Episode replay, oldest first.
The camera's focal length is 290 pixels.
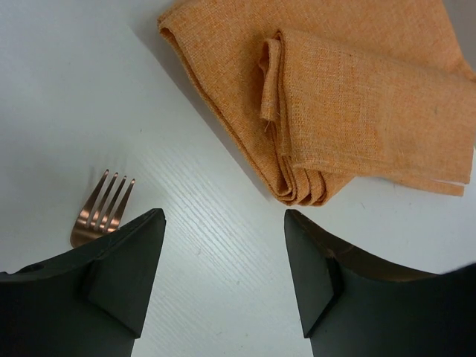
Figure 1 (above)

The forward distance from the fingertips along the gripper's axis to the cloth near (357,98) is 13.7 centimetres.
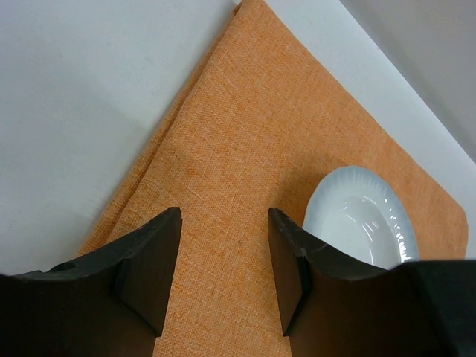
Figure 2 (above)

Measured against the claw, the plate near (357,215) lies right.
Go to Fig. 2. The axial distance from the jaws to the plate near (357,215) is 8.2 centimetres.
